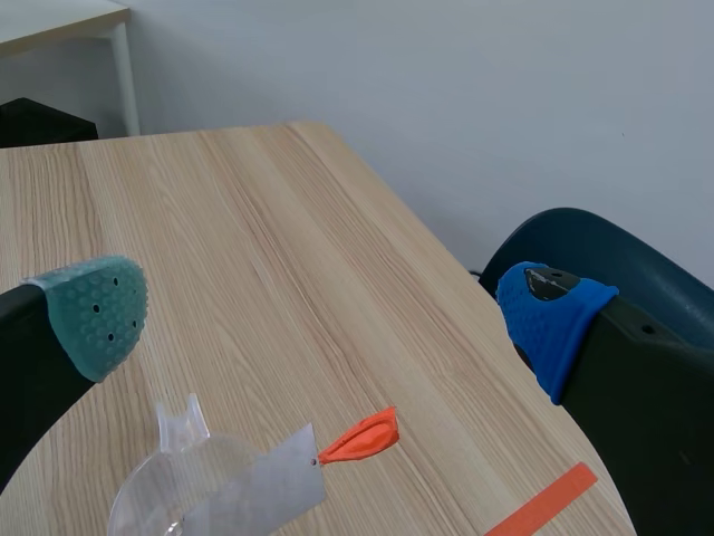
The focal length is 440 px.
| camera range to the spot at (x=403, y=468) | 37.6 cm |
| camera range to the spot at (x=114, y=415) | 35.8 cm |
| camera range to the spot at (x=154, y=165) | 59.9 cm |
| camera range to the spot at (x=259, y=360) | 42.3 cm |
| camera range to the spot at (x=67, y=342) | 8.5 cm |
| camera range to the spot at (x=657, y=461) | 7.1 cm |
